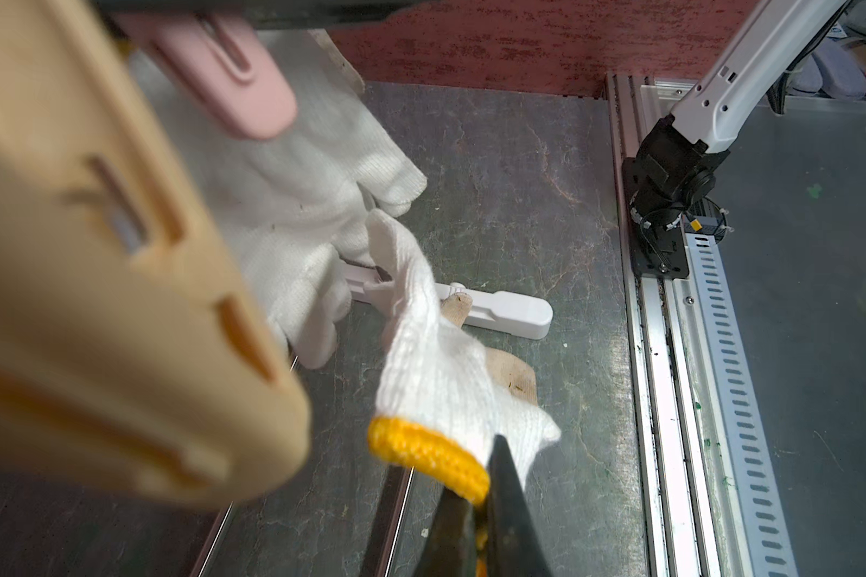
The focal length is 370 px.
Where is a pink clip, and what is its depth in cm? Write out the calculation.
Position in the image: (210, 53)
Opposite edges: (183, 88), (248, 23)
Size in pixels = sqrt((248 - 183)^2 + (88 - 23)^2) = 92 px
Actual size ≈ 1.6 cm
Distance = focal length * actual size / size in pixels = 370 * 1.6 / 92 = 6.4 cm
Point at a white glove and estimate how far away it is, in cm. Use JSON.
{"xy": [290, 191], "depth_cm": 17.4}
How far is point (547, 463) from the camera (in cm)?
38.4
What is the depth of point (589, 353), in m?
0.44
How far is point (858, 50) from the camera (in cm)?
69.1
